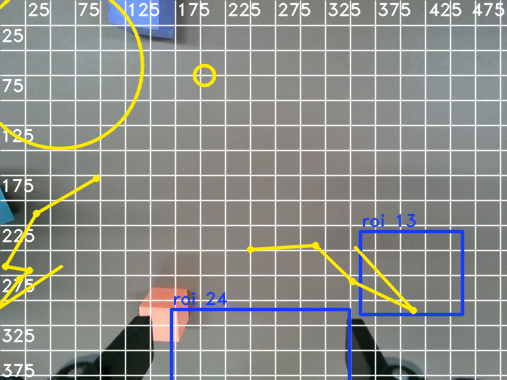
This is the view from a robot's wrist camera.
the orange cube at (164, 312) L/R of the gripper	Left
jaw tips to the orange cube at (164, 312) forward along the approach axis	0.337 m
